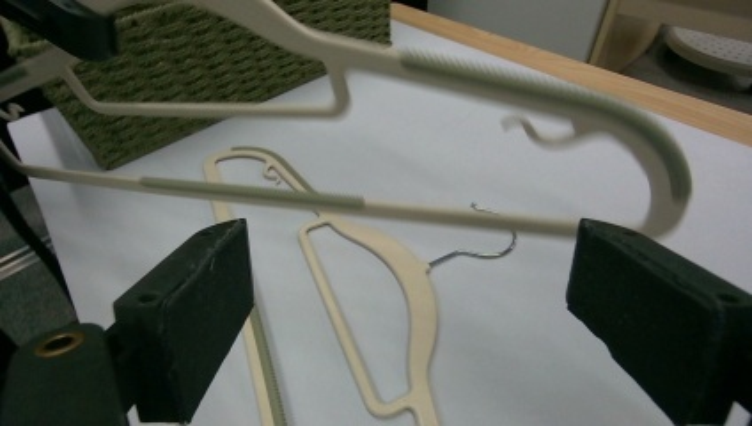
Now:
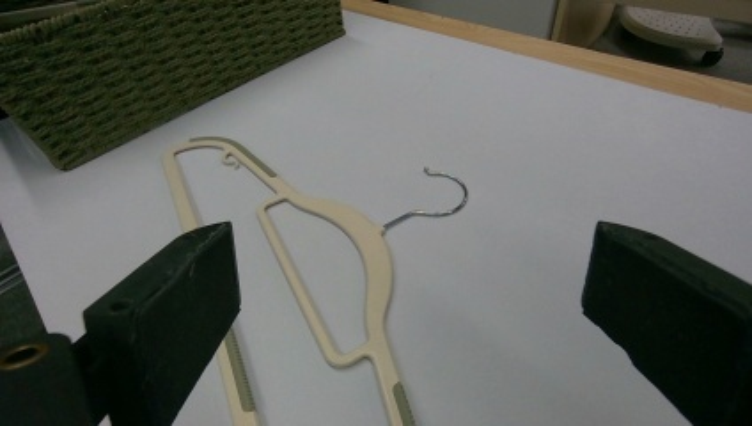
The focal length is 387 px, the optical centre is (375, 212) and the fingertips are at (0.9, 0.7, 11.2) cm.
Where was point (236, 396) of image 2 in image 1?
out of view
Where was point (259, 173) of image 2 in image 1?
[301, 191]
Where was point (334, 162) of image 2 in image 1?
[377, 187]
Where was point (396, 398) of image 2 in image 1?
out of view
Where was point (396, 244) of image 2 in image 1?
[442, 284]
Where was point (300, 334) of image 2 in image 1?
[340, 375]
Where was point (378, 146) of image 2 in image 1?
[423, 174]
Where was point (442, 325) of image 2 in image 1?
[488, 381]
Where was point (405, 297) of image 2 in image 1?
[450, 345]
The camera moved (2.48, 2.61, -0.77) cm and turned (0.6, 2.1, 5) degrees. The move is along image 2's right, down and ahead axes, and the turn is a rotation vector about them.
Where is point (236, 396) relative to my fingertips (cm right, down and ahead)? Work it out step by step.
Match in image 1: out of view, so can't triangulate
Depth ≈ 20.7 cm
Right of the camera = (x - centre x) × depth / focal length = (236 - 375) × 20.7 / 387 = -7.4 cm
Down from the camera = (y - centre y) × depth / focal length = (396 - 212) × 20.7 / 387 = 9.8 cm
Offset = (right, down, depth) - fingertips = (-7.4, 9.8, 20.7) - (0.9, 0.7, 11.2) = (-8.3, 9.1, 9.5) cm
If I closed now, would that point be between the fingertips? no
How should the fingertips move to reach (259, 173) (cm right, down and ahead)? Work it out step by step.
Match in image 1: (301, 191)
Lens distortion: small
Without the rotation = (301, 191) rotated by (-0.6, -2.1, -5) degrees = (285, 202)
Disparity in y = 202 - 173 = 29 px
Pixels from centre = 202 - 212 = -10 px
Depth = (focal length × move down - pixels from centre × move ahead) / disparity = (387 × 2.61 - (-10) × (-0.77)) / 29 = (1010.07 - 7.7) / 29 = 1002.37 / 29 = 34.6 cm
Right of the camera = (x - centre x) × depth / focal length = (259 - 375) × 34.6 / 387 = -10.4 cm
Down from the camera = (y - centre y) × depth / focal length = (173 - 212) × 34.6 / 387 = -3.5 cm
Offset = (right, down, depth) - fingertips = (-10.4, -3.5, 34.6) - (0.9, 0.7, 11.2) = (-11.3, -4.2, 23.4) cm
If I closed now, would that point be between the fingertips? no
